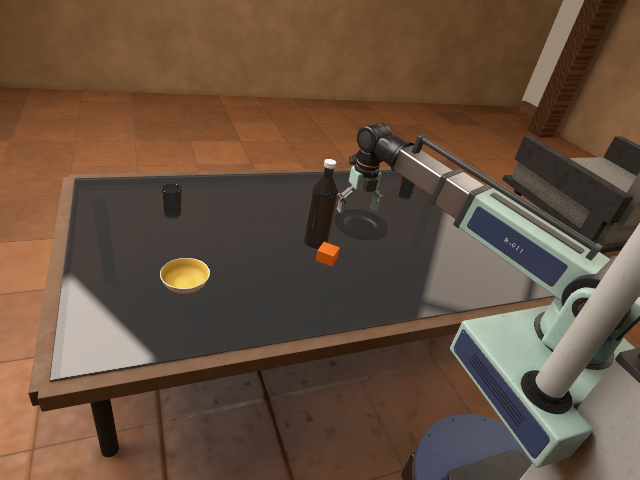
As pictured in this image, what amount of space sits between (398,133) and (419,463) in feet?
10.377

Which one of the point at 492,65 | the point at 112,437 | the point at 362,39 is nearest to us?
the point at 112,437

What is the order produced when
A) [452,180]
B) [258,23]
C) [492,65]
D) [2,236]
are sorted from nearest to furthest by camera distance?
[452,180] → [2,236] → [258,23] → [492,65]

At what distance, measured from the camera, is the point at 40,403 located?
39.41 inches

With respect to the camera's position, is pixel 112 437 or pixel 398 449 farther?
pixel 398 449

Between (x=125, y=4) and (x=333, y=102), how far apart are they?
6.300ft

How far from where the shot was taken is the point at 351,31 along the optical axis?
13.457 feet

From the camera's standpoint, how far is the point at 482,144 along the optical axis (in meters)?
4.071

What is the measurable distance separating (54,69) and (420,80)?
3.308m

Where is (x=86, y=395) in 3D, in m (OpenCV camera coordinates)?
(-0.535, 0.356, 1.035)

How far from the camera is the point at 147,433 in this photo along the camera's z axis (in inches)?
56.41

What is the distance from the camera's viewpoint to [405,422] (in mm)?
1612

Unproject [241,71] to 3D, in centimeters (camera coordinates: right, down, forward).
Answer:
(-69.1, -148.2, 397.7)

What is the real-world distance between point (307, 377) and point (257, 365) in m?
0.565

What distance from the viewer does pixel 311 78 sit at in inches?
166.70

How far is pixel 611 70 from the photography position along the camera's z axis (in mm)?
4079

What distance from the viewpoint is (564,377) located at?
0.763m

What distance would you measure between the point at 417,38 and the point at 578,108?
1714mm

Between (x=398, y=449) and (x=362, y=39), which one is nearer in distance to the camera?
(x=398, y=449)

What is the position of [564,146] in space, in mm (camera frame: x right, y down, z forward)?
(2372, -907, 4385)

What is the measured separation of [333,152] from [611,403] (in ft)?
9.365

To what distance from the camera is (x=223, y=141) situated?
3.274 m

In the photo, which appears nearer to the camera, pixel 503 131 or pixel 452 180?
pixel 452 180
